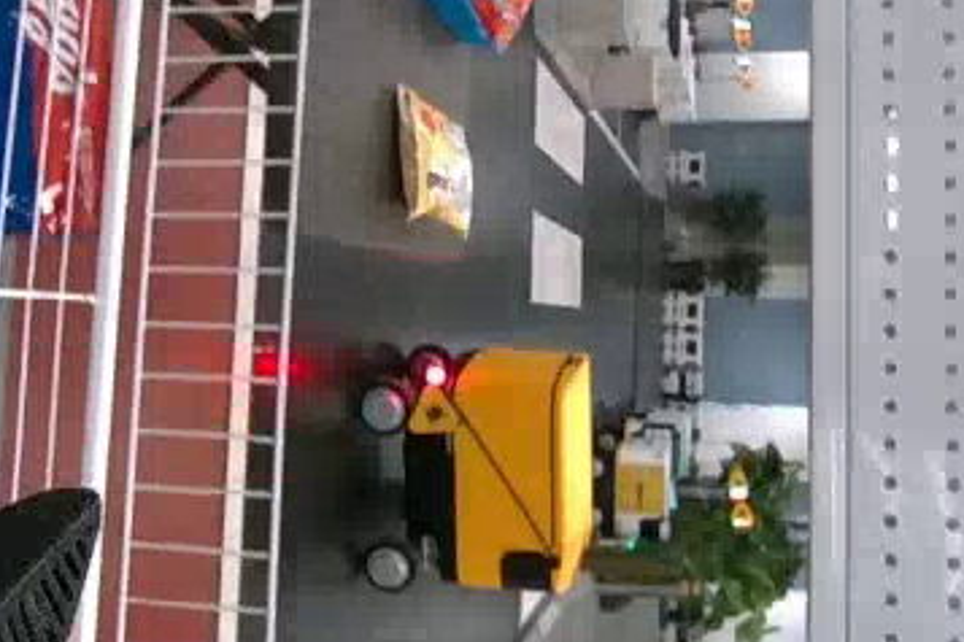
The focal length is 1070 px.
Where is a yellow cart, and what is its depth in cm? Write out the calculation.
Pixel: (492, 422)
Edges: (476, 354), (476, 586)
Size in pixels = 586 - 354 = 232 px
Actual size ~ 74.3 cm
Depth = focal length * actual size / size in pixels = 1070 * 74.3 / 232 = 342.7 cm
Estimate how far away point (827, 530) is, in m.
0.449
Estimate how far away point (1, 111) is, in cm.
50.1
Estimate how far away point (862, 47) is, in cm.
47.1
